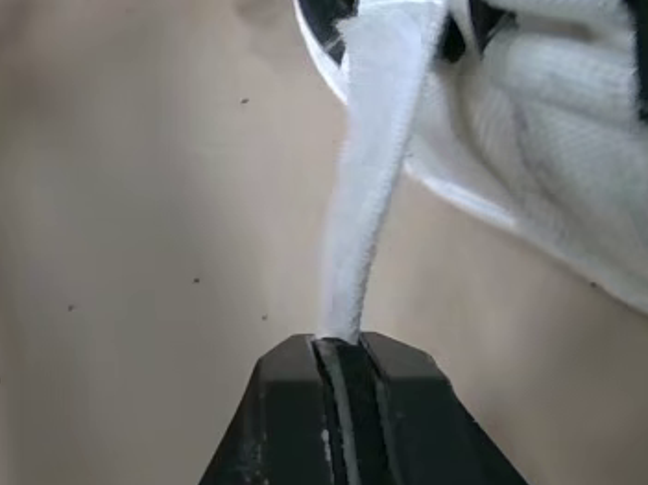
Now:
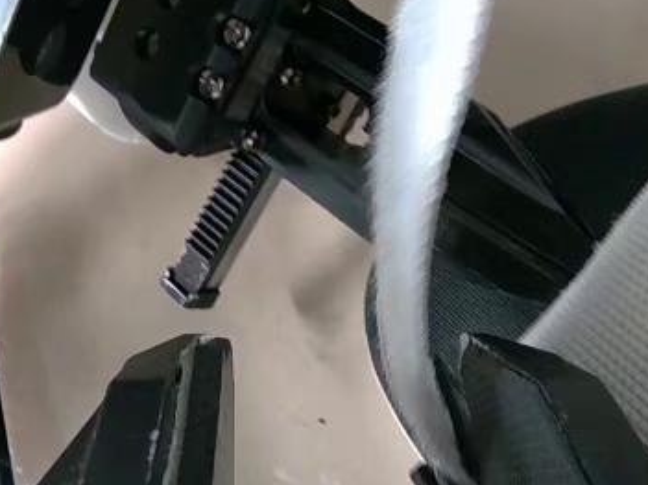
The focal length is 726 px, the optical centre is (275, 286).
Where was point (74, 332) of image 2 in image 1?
[12, 79]
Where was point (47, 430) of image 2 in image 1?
out of view
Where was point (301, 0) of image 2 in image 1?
out of view
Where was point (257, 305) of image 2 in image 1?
[203, 23]
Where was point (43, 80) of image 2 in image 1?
out of view
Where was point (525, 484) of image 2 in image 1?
on the gripper
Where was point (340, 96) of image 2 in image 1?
out of view
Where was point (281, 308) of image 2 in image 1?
[226, 22]
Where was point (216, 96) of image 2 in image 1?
out of view
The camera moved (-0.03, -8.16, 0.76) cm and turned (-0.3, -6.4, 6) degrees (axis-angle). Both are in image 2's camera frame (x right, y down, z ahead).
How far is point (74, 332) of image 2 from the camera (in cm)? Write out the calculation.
In image 1: (12, 79)
Lens distortion: small
Without the rotation = (12, 79) rotated by (0.3, 6.4, -6) degrees = (81, 106)
Disparity in y = 106 − 332 = -226 px
Pixels from centre = 106 − 286 = -180 px
Depth = (focal length × move down − pixels from centre × move ahead) / disparity = (726 × (-8.16) − (-180) × 0.76) / (-226) = (-5924.16 − (-136.8)) / (-226) = -5787.36 / (-226) = 25.6 cm
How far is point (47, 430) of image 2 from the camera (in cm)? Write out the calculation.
In image 1: out of view, so can't triangulate
Estimated depth ≈ 24.6 cm
